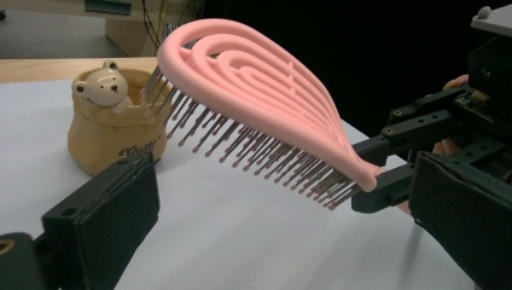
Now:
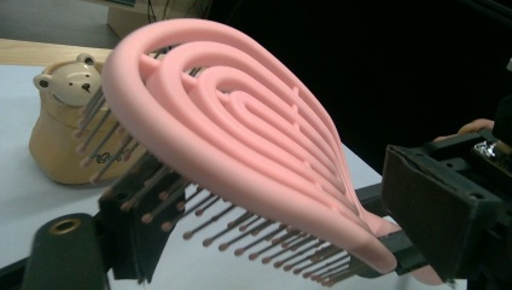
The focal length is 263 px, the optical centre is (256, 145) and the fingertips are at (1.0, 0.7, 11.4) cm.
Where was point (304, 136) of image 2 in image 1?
[299, 97]
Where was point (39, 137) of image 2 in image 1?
[76, 138]
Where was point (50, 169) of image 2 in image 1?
[88, 165]
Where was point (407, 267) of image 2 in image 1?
[397, 198]
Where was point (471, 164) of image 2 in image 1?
[453, 114]
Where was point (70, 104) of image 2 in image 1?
[102, 105]
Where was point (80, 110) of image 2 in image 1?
[110, 109]
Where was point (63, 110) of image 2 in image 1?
[96, 111]
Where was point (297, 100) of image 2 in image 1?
[292, 72]
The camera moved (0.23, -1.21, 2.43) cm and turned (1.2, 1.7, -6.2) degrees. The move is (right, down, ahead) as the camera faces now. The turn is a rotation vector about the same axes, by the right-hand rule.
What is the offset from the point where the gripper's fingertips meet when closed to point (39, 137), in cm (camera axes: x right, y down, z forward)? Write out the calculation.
Same point in image 1: (76, 138)
Lens distortion: small
Without the rotation = (76, 138) rotated by (-1.2, -1.7, 6.2) degrees = (66, 123)
Disparity in x = 66 - 39 = 27 px
Pixels from centre = 66 - 256 = -190 px
Depth = (focal length * move right - pixels from centre * move ahead) / disparity = (263 * 0.23 - (-190) * 2.43) / 27 = (60.49 - (-461.7)) / 27 = 522.19 / 27 = 19.3 cm
Right of the camera ~ -16.1 cm
Down from the camera ~ -0.6 cm
From the fingertips = (right, down, depth) - fingertips = (-16.1, -0.6, 19.3) - (1.0, 0.7, 11.4) = (-17.1, -1.3, 7.9) cm
Between the fingers? no
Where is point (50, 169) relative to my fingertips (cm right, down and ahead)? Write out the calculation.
Same point in image 1: (88, 165)
Lens distortion: small
Without the rotation = (88, 165) rotated by (-1.2, -1.7, 6.2) degrees = (75, 152)
Disparity in x = 75 - 50 = 25 px
Pixels from centre = 75 - 256 = -181 px
Depth = (focal length * move right - pixels from centre * move ahead) / disparity = (263 * 0.23 - (-181) * 2.43) / 25 = (60.49 - (-439.83)) / 25 = 500.32 / 25 = 20.0 cm
Right of the camera ~ -15.9 cm
Down from the camera ~ 1.9 cm
From the fingertips = (right, down, depth) - fingertips = (-15.9, 1.9, 20.0) - (1.0, 0.7, 11.4) = (-16.9, 1.2, 8.6) cm
Between the fingers? no
